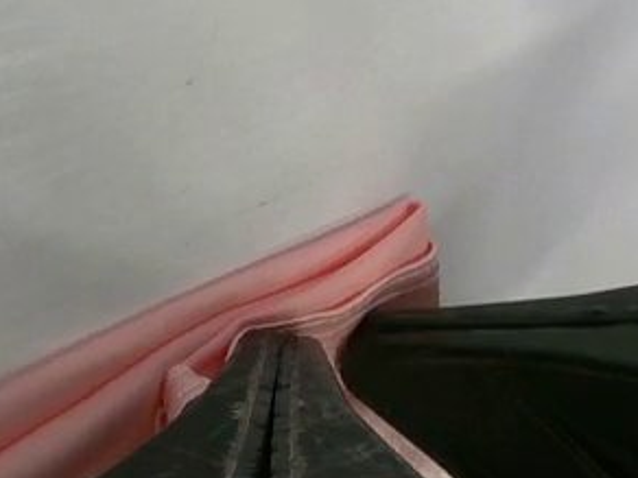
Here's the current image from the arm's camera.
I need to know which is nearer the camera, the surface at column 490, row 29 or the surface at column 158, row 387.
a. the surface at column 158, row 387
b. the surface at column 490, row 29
a
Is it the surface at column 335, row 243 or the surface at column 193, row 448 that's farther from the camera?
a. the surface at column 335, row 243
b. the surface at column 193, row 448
a
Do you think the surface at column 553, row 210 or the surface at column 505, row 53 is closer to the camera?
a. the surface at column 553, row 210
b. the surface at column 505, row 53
b
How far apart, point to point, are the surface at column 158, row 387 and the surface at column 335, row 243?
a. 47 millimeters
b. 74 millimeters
a
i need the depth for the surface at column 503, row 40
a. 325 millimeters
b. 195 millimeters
b
